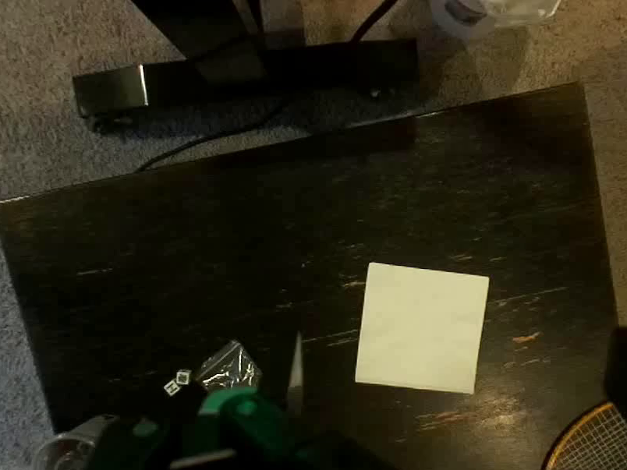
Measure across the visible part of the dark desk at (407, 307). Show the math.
Real span ≈ 80.6 cm
Edges: (40, 382), (610, 266)
Span in the image = √((610 − 40)² + (382 − 266)²) = 582 px
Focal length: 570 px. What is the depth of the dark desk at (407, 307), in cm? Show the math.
Depth = focal length × real span / span in the image = 570 × 80.6 / 582 = 78.9 cm
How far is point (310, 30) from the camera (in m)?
1.179
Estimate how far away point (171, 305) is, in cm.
78.4
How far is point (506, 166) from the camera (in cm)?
78.1
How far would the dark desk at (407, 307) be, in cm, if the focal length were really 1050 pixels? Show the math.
Depth = focal length × real span / span in the image = 1050 × 80.6 / 582 = 145.4 cm
